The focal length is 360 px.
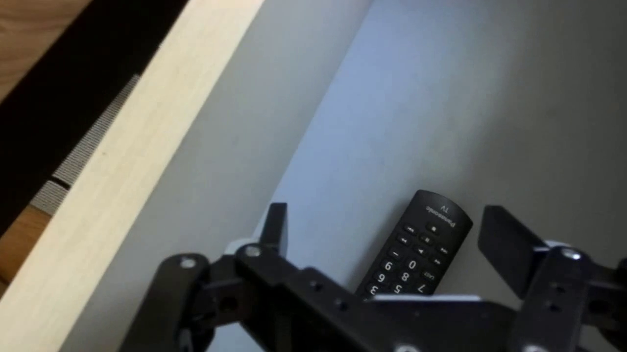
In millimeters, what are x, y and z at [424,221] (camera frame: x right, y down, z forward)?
(83, 34, 273)

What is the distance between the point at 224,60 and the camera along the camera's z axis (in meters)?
0.135

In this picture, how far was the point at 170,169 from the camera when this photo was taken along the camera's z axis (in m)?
0.132

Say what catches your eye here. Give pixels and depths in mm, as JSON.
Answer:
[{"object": "slim black plastic remote control", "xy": [416, 253], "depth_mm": 268}]

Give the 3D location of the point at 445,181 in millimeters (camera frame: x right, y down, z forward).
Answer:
(111, 3, 308)

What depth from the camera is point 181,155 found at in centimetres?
13.5

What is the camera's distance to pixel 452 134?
1.032 feet

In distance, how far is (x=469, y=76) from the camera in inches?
12.72

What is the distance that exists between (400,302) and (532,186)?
0.873 ft

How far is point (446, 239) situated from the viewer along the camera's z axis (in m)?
0.270

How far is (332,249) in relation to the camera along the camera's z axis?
29.9 centimetres

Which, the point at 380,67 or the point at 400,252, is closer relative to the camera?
the point at 400,252

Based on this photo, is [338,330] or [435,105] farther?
[435,105]

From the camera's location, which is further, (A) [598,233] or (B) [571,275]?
(A) [598,233]

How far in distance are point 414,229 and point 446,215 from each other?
0.091 feet

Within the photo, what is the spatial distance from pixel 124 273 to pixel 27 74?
0.320 feet

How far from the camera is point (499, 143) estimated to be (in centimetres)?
31.2

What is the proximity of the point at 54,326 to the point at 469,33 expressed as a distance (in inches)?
14.18
